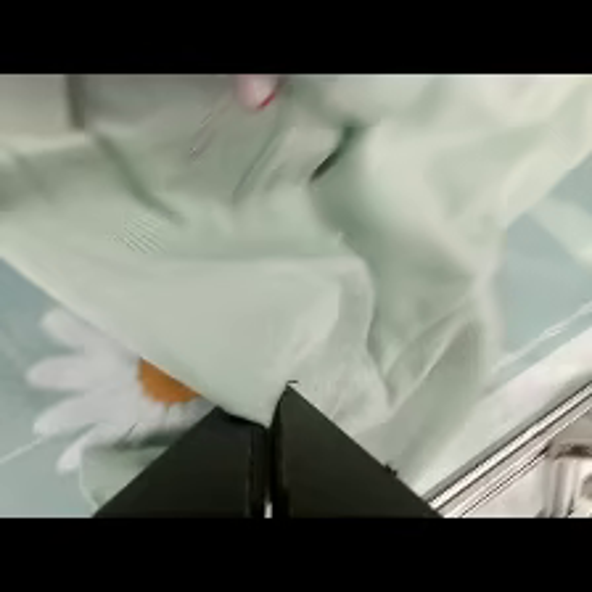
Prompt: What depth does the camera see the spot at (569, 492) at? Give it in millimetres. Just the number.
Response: 494

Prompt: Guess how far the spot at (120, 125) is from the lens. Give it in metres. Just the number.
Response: 0.200

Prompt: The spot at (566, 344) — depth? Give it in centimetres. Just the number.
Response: 42.2

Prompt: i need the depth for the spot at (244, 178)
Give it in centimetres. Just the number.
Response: 23.2

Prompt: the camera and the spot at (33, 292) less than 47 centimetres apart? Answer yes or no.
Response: yes

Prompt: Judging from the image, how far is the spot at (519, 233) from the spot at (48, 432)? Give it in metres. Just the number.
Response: 0.254

